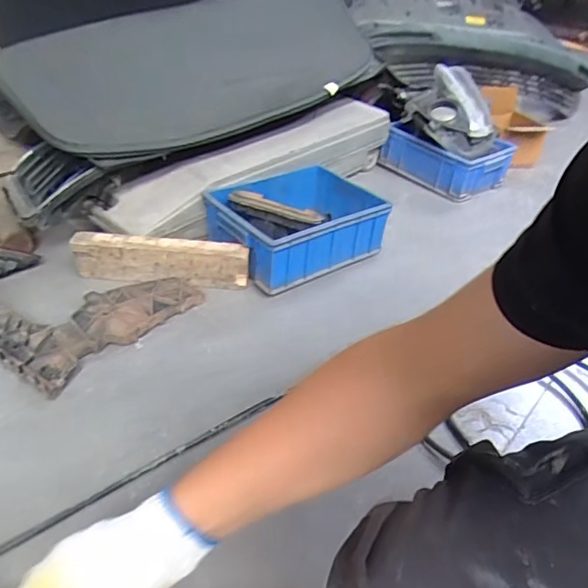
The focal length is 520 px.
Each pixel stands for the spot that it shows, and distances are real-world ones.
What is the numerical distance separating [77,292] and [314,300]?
1.712 feet

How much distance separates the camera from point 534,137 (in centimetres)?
171.0

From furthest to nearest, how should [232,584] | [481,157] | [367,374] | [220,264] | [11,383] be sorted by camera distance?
[481,157] > [220,264] > [11,383] > [232,584] > [367,374]

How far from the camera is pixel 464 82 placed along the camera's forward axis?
5.144 feet

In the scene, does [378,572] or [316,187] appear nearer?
[378,572]

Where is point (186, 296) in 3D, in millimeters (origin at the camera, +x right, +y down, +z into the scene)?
(-220, 5, 1060)

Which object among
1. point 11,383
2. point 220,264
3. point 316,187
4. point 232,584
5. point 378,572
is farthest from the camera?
point 316,187

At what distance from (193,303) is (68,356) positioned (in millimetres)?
259

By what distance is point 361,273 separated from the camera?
1.217m

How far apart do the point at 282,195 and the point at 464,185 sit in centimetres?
59.5

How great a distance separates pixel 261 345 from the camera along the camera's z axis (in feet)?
3.318

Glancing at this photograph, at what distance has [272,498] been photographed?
404mm

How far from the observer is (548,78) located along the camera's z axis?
213.5 cm

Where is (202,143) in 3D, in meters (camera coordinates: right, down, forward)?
(-0.220, -0.362, 1.247)

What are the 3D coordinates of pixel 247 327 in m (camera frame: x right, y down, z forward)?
(-0.094, 0.068, 1.043)

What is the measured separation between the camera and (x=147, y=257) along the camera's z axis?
3.578ft

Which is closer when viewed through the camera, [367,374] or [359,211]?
[367,374]

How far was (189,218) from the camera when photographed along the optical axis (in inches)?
47.64

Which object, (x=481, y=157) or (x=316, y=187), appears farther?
(x=481, y=157)

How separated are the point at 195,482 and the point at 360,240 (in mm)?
846

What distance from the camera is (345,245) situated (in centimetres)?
114.6

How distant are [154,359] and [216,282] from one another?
0.823ft

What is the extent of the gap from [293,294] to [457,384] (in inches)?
29.38
